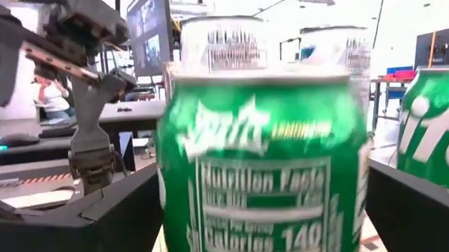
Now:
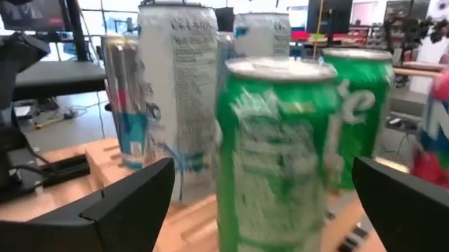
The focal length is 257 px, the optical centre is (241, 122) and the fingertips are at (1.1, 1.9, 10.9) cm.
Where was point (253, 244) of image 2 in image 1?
out of view
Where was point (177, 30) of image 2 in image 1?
[214, 43]
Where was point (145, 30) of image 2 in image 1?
[185, 47]
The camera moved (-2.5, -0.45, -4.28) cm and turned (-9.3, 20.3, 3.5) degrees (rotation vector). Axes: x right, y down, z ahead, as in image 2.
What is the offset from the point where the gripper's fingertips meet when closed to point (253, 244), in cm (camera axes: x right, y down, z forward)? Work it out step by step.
Same point in image 1: out of view, so can't triangulate
Estimated depth ≈ 13.5 cm
Right of the camera = (x - centre x) · depth / focal length = (253 - 241) · 13.5 / 257 = 0.6 cm
Down from the camera = (y - centre y) · depth / focal length = (244 - 122) · 13.5 / 257 = 6.4 cm
Offset = (right, down, depth) - fingertips = (0.6, 6.4, 13.5) - (1.1, 1.9, 10.9) = (-0.5, 4.5, 2.6) cm
Is that point where the fingertips would close? no
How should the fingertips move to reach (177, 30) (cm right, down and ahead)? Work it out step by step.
Same point in image 1: (214, 43)
Lens distortion: small
With the camera's turn undone = (214, 43) rotated by (9.3, -20.3, -3.5) degrees = (100, -13)
Parallax in x = 100 - 177 = -77 px
Pixels from centre = 100 - 241 = -141 px
Depth = (focal length · move right - pixels from centre · move ahead) / parallax = (257 · (-2.5) - (-141) · (-4.28)) / (-77) = (-642.5 - 603.48) / (-77) = -1245.98 / (-77) = 16.2 cm
Right of the camera = (x - centre x) · depth / focal length = (177 - 241) · 16.2 / 257 = -4.0 cm
Down from the camera = (y - centre y) · depth / focal length = (30 - 122) · 16.2 / 257 = -5.8 cm
Offset = (right, down, depth) - fingertips = (-4.0, -5.8, 16.2) - (1.1, 1.9, 10.9) = (-5.1, -7.7, 5.3) cm
Is that point where the fingertips would close? no
